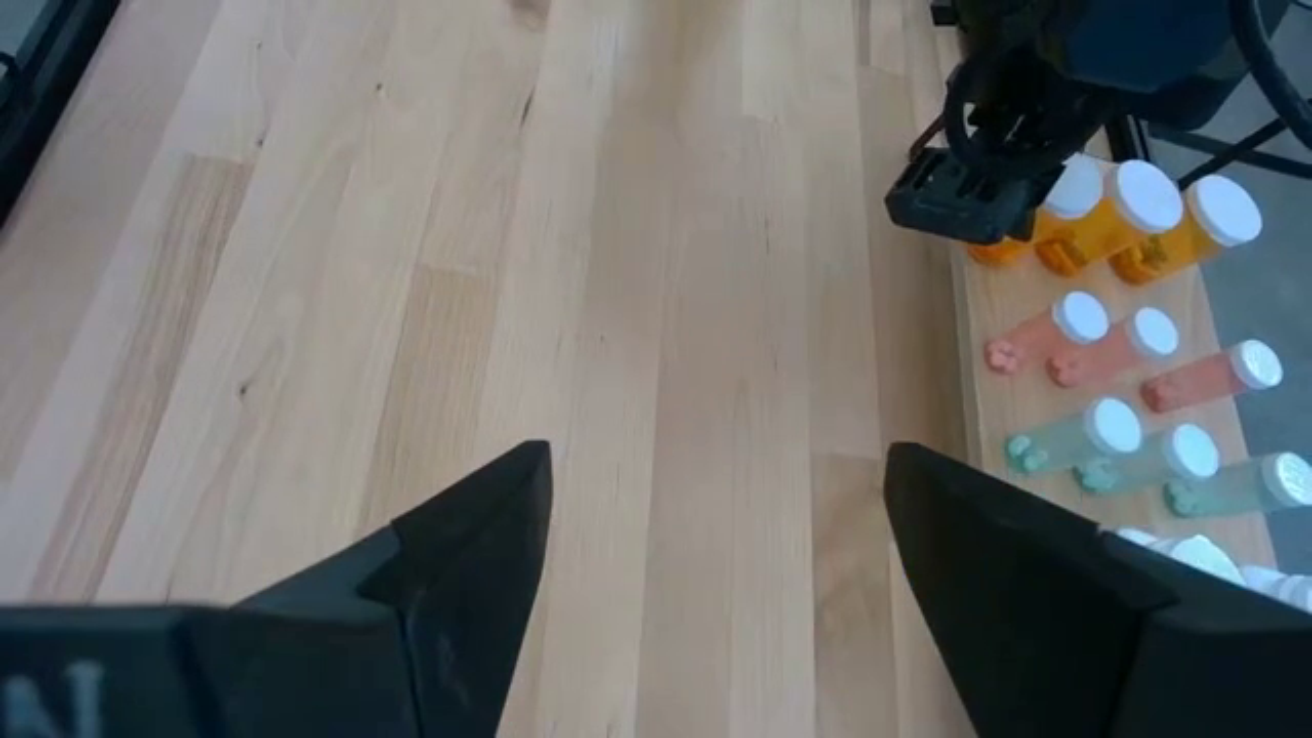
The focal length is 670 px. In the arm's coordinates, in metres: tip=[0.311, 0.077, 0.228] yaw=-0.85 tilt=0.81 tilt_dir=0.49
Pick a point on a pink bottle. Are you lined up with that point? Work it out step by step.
Pink bottle: at (1069, 326)
Spot straight below the gripper: (557, 609)
Gap right in the image ~ 0.236 m
Gap up in the image ~ 0.128 m
Image right, in the arm's axes = (cos(yaw), sin(yaw)) = (cos(-0.85), sin(-0.85)) = (0.660, -0.751)
Image up, in the arm's axes = (-sin(yaw), cos(yaw)) = (0.751, 0.660)
Move = gap right * image right + gap up * image up = 0.236 * (0.660, -0.751) + 0.128 * (0.751, 0.660) = (0.252, -0.093) m
Goal = tip + move = (0.311, 0.077) + (0.252, -0.093) = (0.563, -0.016) m
Length of the move = sqrt(0.252**2 + (-0.093)**2) = 0.269 m
Lined up (within 0.02 m)? 0.269 >= 0.02, so no
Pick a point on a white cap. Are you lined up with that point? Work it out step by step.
White cap: at (1222, 206)
Spot straight below the gripper: (557, 609)
Gap right in the image ~ 0.363 m
Gap up in the image ~ 0.219 m
Image right, in the arm's axes = (cos(yaw), sin(yaw)) = (cos(-0.85), sin(-0.85)) = (0.660, -0.751)
Image up, in the arm's axes = (-sin(yaw), cos(yaw)) = (0.751, 0.660)
Move = gap right * image right + gap up * image up = 0.363 * (0.660, -0.751) + 0.219 * (0.751, 0.660) = (0.404, -0.128) m
Goal = tip + move = (0.311, 0.077) + (0.404, -0.128) = (0.715, -0.051) m
Length of the move = sqrt(0.404**2 + (-0.128)**2) = 0.424 m
Lined up (within 0.02 m)? 0.424 >= 0.02, so no
